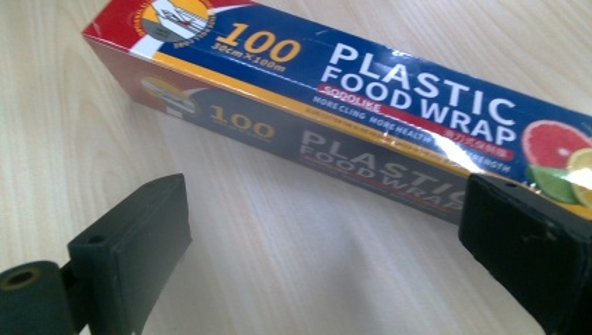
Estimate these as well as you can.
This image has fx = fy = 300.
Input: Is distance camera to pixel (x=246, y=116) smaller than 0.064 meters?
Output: Nope
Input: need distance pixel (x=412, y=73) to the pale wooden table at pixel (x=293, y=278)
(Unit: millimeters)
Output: 114 millimeters
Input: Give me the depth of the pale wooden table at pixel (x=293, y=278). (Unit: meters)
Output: 0.154 meters
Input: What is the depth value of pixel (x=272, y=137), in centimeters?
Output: 15.7 centimeters
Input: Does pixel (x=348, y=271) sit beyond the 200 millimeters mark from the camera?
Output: Nope
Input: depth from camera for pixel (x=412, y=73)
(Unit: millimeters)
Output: 137 millimeters
